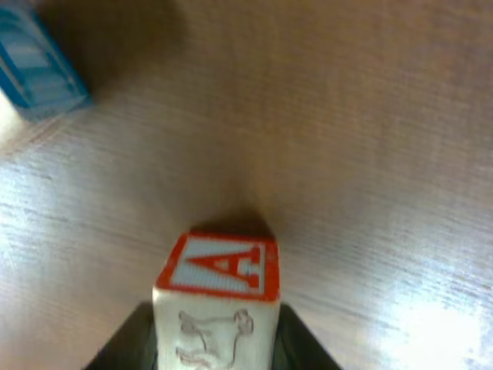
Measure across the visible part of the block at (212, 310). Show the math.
Actual size ≈ 2.8 cm
Opposite edges: (154, 310), (278, 310)
Size in pixels = 278 − 154 = 124 px
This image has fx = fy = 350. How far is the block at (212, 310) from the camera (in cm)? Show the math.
Depth = focal length × actual size ÷ size in pixels = 350 × 2.8 ÷ 124 = 7.9 cm
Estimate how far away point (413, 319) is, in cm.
10.5
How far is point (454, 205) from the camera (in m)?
0.091
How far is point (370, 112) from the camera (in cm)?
8.7
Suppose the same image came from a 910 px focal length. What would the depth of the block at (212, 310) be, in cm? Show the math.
Depth = focal length × actual size ÷ size in pixels = 910 × 2.8 ÷ 124 = 20.5 cm
